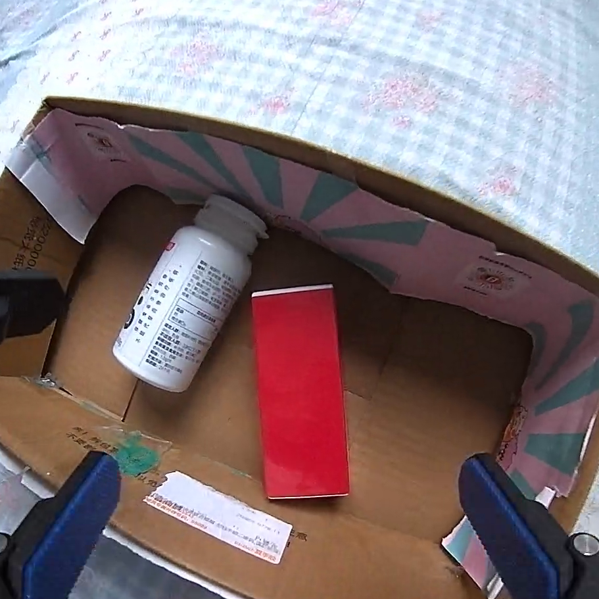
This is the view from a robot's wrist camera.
<question>Give an estimate of the overall length of the red box at (302, 393). (Unit: cm) No need to be exact. Use a full sentence.</question>
<answer>The longest measurement of the red box at (302, 393) is around 10 cm.</answer>
<question>Determine the length of the white pill bottle at (191, 308). (Unit: cm) No need to be exact. Use a full sentence.</question>
<answer>Lengthwise, the white pill bottle at (191, 308) comes in at around 10 cm.</answer>
<question>Can you estimate how wide the white pill bottle at (191, 308) actually is? (Unit: cm) No need to be exact. Use a full sentence.</question>
<answer>The white pill bottle at (191, 308) is approximately 5 cm in width.</answer>
<question>Check which of the red box at (302, 393) and the open cardboard box at (352, 577) is farther from the camera. Use a full sentence.</question>
<answer>Out of the red box at (302, 393) and the open cardboard box at (352, 577), the one further from the camera is the red box.</answer>
<question>Compare the depth of the white pill bottle at (191, 308) and the checked floral bedspread at (352, 25). Which is farther? Use a full sentence.</question>
<answer>Looking at the white pill bottle at (191, 308) and the checked floral bedspread at (352, 25), the one further back is the checked floral bedspread.</answer>
<question>How far does the white pill bottle at (191, 308) sit from the red box at (302, 393)? (Unit: cm) No need to be exact. Use a full sentence.</question>
<answer>Going straight from the red box at (302, 393) to the white pill bottle at (191, 308) covers 7 cm.</answer>
<question>How wide is the red box at (302, 393), so I know how far to open the claw? (Unit: cm) No need to be exact. Use a full sentence.</question>
<answer>From the image, the width of the red box at (302, 393) is estimated at 4 cm.</answer>
